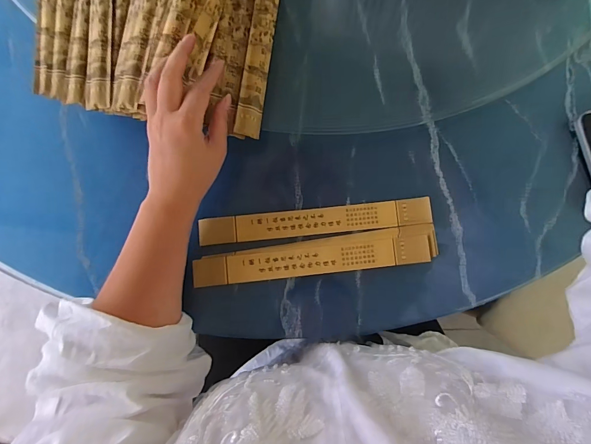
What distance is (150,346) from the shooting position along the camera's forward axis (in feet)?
1.108

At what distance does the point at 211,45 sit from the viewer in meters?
0.377

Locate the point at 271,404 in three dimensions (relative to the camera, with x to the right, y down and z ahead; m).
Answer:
(-0.020, 0.154, 0.295)

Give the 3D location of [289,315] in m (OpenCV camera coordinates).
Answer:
(-0.006, 0.108, 0.401)

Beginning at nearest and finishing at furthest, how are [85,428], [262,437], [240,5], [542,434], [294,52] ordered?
[542,434]
[262,437]
[85,428]
[240,5]
[294,52]

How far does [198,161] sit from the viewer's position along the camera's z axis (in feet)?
1.104

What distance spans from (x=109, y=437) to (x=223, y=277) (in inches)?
6.61

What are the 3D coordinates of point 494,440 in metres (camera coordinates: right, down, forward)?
(0.123, 0.134, 0.205)

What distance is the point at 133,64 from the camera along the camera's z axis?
1.219ft

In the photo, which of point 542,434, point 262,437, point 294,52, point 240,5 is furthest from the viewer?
point 294,52

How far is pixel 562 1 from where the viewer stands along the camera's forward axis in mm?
432

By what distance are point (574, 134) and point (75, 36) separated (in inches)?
23.46

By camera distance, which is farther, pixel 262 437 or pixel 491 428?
pixel 262 437

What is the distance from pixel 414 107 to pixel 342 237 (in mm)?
184

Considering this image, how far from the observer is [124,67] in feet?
1.230

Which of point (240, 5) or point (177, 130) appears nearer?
point (177, 130)

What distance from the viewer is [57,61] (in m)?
0.395

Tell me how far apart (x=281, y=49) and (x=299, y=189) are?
178 mm

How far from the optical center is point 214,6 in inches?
14.03

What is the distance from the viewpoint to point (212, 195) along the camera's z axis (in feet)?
1.398

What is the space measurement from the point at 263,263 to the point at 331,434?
184mm

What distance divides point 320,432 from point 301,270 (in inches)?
6.48

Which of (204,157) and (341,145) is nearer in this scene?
(204,157)
